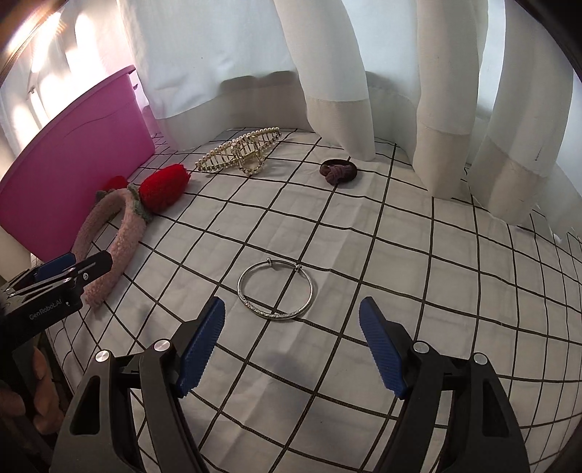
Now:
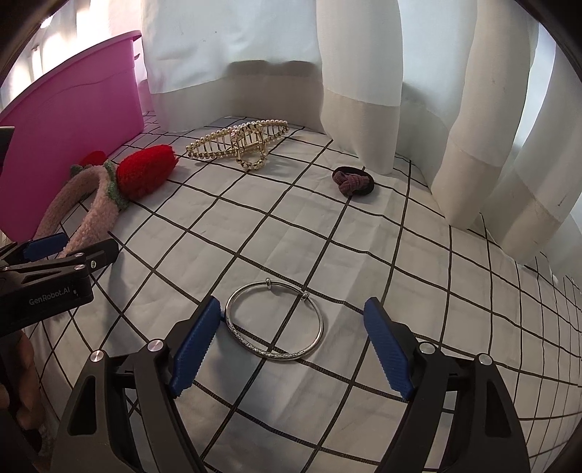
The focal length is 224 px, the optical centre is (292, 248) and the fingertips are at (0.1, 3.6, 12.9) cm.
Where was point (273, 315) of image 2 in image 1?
[274, 285]
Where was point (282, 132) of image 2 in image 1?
[276, 138]
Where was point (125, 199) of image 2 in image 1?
[150, 213]
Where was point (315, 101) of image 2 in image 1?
[300, 105]
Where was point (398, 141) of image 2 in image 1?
[376, 129]
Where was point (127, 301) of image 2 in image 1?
[161, 292]
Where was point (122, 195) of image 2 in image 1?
[146, 210]
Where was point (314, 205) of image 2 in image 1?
[305, 196]
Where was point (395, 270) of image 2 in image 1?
[376, 240]
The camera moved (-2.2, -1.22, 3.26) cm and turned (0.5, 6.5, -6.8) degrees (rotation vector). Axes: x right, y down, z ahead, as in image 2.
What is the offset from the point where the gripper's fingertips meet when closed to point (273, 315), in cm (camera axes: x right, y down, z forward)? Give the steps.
In image 1: (274, 285)
Lens distortion: small
Corrected for the turn = (274, 285) rotated by (-0.5, -6.5, 6.8) degrees = (244, 284)
Shift in y = 284 - 315 = -31 px
Pixels from centre = 284 - 248 = 36 px
Depth = (focal length * move down - pixels from centre * move ahead) / shift = (224 * (-1.22) - 36 * 3.26) / (-31) = (-273.28 - 117.36) / (-31) = -390.64 / (-31) = 12.6 cm
Right of the camera = (x - centre x) * depth / focal length = (273 - 292) * 12.6 / 224 = -1.1 cm
Down from the camera = (y - centre y) * depth / focal length = (315 - 248) * 12.6 / 224 = 3.8 cm
Offset = (right, down, depth) - fingertips = (-1.1, 3.8, 12.6) - (0.1, 3.6, 12.9) = (-1.2, 0.2, -0.3) cm
Between the fingers? yes
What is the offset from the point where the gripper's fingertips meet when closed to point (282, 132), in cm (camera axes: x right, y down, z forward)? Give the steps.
In image 1: (276, 138)
Lens distortion: significant, but it mostly cancels in the depth
Corrected for the turn = (276, 138) rotated by (-0.5, -6.5, 6.8) degrees = (264, 137)
Shift in x = 264 - 282 = -18 px
Pixels from centre = 264 - 292 = -28 px
Depth = (focal length * move right - pixels from centre * move ahead) / shift = (224 * (-2.2) - (-28) * 3.26) / (-18) = (-492.8 - (-91.28)) / (-18) = -401.52 / (-18) = 22.3 cm
Right of the camera ≈ -1.1 cm
Down from the camera ≈ -12.7 cm
Offset = (right, down, depth) - fingertips = (-1.1, -12.7, 22.3) - (0.1, 3.6, 12.9) = (-1.2, -16.3, 9.4) cm
Between the fingers? no
